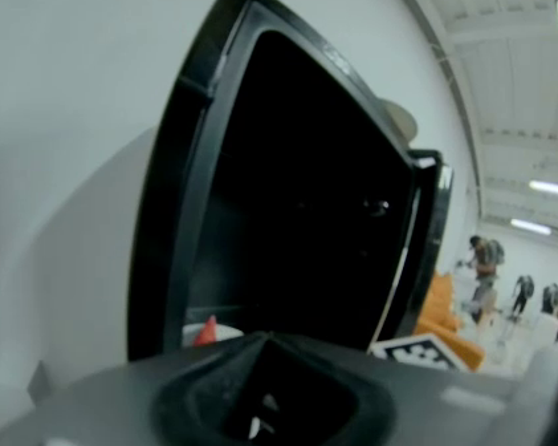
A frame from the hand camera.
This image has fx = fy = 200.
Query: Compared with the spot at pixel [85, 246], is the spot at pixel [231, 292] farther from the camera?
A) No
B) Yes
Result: B)
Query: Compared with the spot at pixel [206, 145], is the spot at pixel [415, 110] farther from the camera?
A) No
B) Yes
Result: B)
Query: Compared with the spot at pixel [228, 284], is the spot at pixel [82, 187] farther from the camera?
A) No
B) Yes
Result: A)
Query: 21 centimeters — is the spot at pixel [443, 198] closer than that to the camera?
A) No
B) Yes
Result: A)
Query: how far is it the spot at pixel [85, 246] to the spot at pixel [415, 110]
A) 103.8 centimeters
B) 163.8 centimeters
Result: B)
